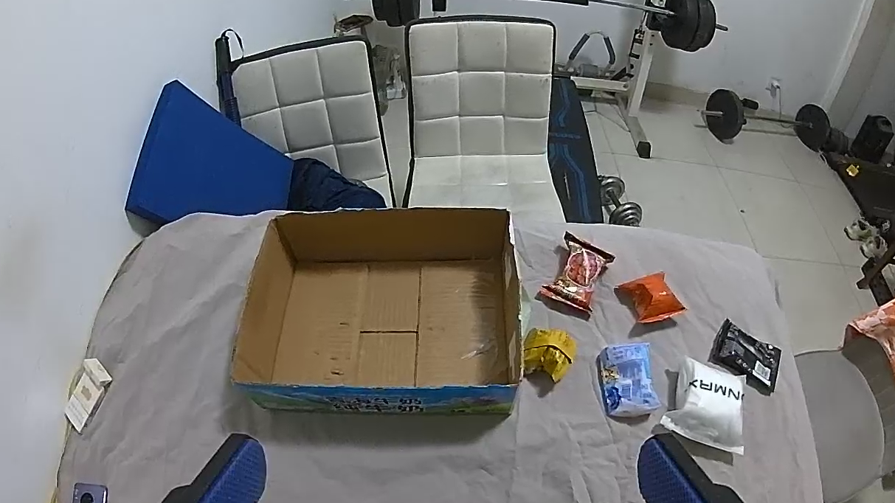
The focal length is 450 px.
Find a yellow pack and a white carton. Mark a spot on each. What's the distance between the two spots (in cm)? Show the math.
Yellow pack: at (548, 353), depth ≈ 55.0 cm
White carton: at (88, 394), depth ≈ 51.7 cm
Offset across the image ≈ 67.5 cm
Depth offset = 55.0 - 51.7 = 3.3 cm
Distance = sqrt(offset across the image^2 + depth offset^2) = sqrt(67.5^2 + 3.3^2) = 67.6 cm
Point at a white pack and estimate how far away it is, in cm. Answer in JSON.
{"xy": [707, 406], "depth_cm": 49.7}
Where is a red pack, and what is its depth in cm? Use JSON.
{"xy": [578, 276], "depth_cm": 63.0}
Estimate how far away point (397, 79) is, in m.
2.043
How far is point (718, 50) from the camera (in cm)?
190.8
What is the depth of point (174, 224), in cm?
69.7
